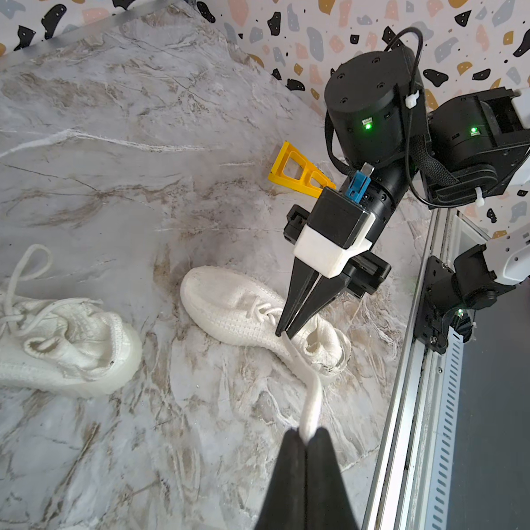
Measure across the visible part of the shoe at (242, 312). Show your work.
True span: about 22.8 cm
Opposite edges: (181, 284), (347, 362)
Span in the image = sqrt((347 - 181)^2 + (362 - 284)^2) = 183 px
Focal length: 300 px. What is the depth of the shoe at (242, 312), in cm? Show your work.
Depth = focal length * true span / span in the image = 300 * 22.8 / 183 = 37.4 cm
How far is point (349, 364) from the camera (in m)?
0.459
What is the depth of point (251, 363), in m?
0.394
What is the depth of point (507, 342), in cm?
66.1
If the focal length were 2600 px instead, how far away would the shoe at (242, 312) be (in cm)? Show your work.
Depth = focal length * true span / span in the image = 2600 * 22.8 / 183 = 323.9 cm
